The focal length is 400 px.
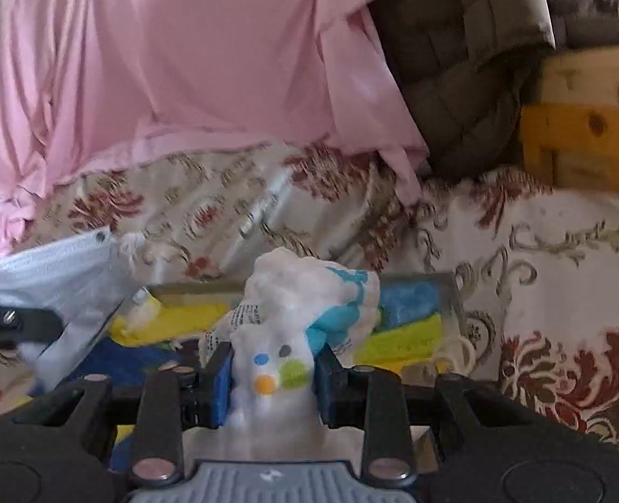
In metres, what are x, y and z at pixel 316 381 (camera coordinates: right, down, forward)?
(0.002, 0.038, 0.114)

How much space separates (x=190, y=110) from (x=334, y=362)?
2.801 ft

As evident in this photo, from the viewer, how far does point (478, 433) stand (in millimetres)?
65

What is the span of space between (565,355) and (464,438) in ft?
0.67

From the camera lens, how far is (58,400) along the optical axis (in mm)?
71

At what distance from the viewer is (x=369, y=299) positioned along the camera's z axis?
152mm

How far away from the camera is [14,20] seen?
0.80m

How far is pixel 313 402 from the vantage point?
0.374ft

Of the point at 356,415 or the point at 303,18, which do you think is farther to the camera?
the point at 303,18

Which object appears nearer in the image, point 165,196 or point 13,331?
point 13,331

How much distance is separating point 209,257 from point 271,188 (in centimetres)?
12.5

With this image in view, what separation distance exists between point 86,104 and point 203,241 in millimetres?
644

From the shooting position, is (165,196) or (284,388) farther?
(165,196)

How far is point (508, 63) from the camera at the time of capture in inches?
18.19

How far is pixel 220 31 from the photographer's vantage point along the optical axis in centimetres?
82.9

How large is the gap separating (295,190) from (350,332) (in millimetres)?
412

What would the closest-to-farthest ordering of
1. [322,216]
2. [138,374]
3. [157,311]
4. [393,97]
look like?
[138,374]
[157,311]
[322,216]
[393,97]

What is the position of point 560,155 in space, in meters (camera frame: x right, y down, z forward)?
(0.329, -0.123, 0.439)

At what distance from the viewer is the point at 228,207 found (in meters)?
0.54

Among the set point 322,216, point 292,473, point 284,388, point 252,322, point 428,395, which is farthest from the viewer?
point 322,216

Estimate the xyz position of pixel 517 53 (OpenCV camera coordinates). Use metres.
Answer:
(0.264, -0.244, 0.408)

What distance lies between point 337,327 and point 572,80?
0.47m

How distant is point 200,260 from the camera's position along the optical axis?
48.8cm
